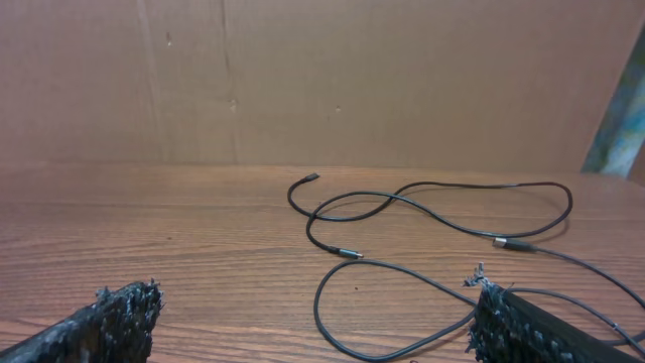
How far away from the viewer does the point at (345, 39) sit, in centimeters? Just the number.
54.6

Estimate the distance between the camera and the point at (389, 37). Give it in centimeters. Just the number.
54.1

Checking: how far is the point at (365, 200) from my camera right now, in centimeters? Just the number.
51.7

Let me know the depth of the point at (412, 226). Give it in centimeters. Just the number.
45.3

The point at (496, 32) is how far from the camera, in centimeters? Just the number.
53.1

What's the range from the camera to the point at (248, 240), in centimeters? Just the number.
42.2

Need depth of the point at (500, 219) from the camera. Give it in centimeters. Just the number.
47.1

